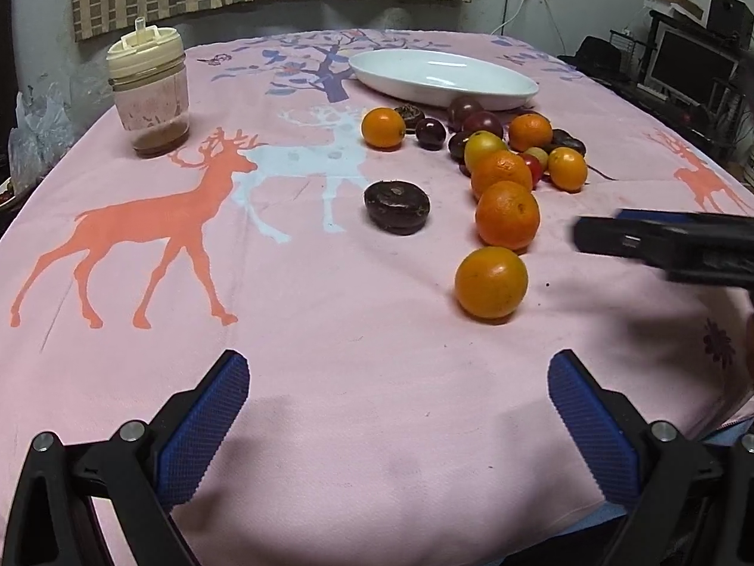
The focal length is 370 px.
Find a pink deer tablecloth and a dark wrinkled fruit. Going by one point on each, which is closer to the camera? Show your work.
Pink deer tablecloth: pixel (343, 337), depth ≈ 16.7 cm
Dark wrinkled fruit: pixel (397, 207), depth ≈ 22.3 cm
Comparison: 16.7 < 22.3
Closer to the camera: pink deer tablecloth
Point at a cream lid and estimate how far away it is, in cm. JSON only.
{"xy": [145, 56], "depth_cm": 23.1}
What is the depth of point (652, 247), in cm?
12.5
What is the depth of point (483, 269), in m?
0.17
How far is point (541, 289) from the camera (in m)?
0.20
